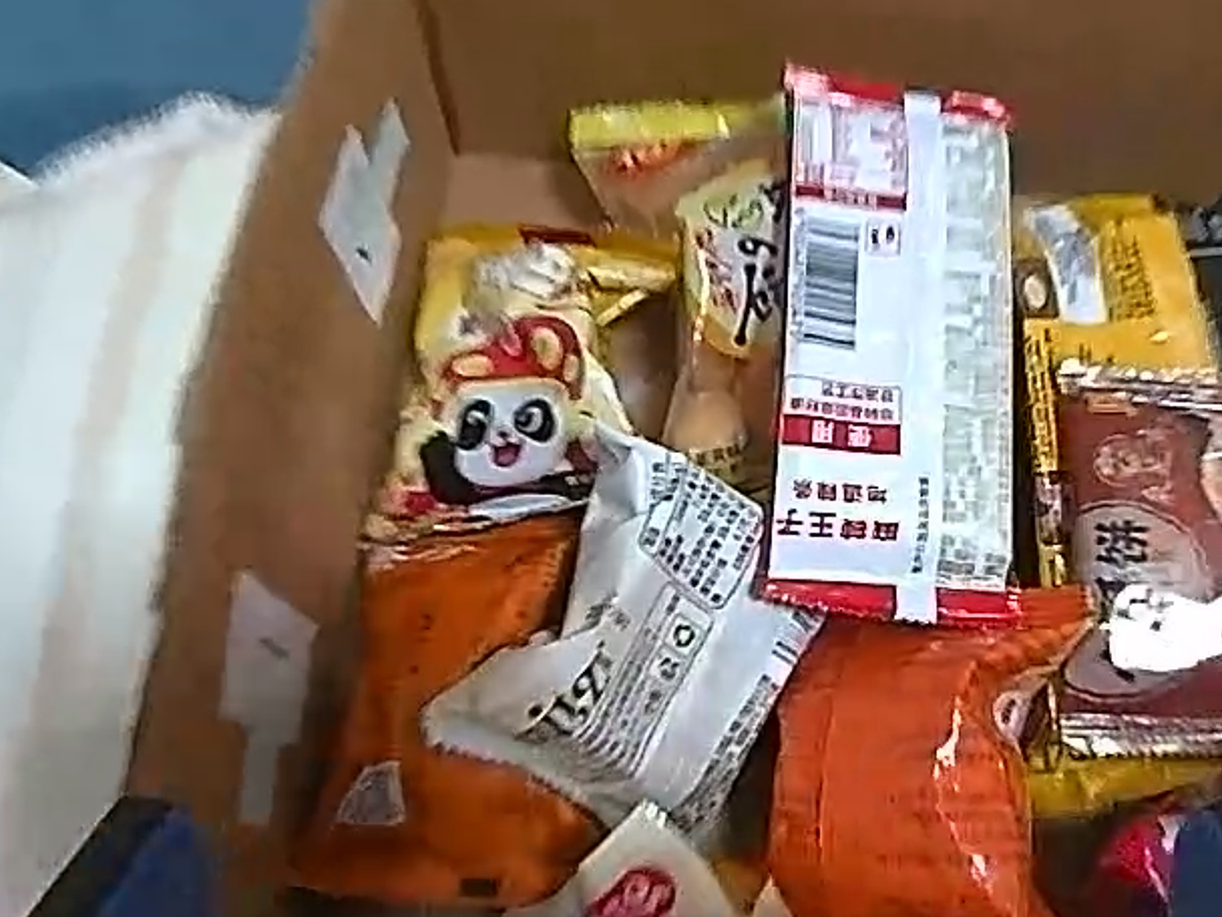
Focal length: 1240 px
If every pixel's x were replaced by width minus x, which side would the cardboard box at pixel x=1150, y=61 land on, left or right?
A. left B. right
A. left
For a grab at the centre of this view, which way should the robot correct to get the cardboard box at pixel x=1150, y=61, left or right?
A. left B. right
B. right
